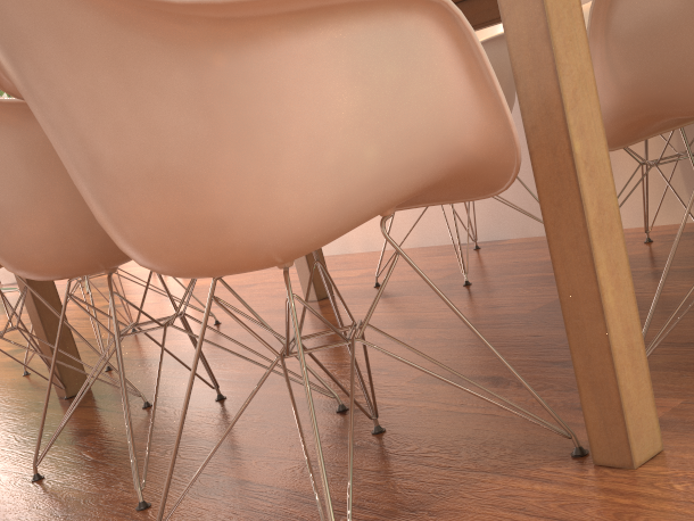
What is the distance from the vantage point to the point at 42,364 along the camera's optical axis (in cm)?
370

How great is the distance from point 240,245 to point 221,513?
0.60 metres

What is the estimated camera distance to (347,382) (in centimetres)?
231

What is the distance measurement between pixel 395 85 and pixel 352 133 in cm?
8

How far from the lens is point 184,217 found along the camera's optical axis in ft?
4.14

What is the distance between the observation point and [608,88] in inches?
63.2

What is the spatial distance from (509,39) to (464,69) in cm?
9

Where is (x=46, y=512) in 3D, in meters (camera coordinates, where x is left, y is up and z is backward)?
(0.58, -0.48, -1.93)

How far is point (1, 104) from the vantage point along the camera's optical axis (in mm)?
1723

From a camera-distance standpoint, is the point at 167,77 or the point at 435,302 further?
the point at 435,302

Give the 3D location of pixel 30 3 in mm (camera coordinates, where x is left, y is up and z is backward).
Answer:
(354, 284, -1205)

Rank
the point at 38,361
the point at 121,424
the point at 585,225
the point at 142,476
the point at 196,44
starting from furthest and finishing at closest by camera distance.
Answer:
1. the point at 38,361
2. the point at 121,424
3. the point at 142,476
4. the point at 585,225
5. the point at 196,44

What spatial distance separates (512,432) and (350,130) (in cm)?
68

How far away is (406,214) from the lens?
4234mm

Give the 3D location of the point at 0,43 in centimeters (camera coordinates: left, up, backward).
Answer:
(42, 26, -130)

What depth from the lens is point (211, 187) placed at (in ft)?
4.02

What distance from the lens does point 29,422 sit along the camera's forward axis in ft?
9.12

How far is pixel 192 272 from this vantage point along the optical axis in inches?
53.0

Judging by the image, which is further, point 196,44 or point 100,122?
point 100,122

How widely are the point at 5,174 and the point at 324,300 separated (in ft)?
5.93

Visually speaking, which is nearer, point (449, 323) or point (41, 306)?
point (449, 323)

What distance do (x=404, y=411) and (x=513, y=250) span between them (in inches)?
65.6

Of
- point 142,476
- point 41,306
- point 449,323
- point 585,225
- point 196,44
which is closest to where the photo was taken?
point 196,44
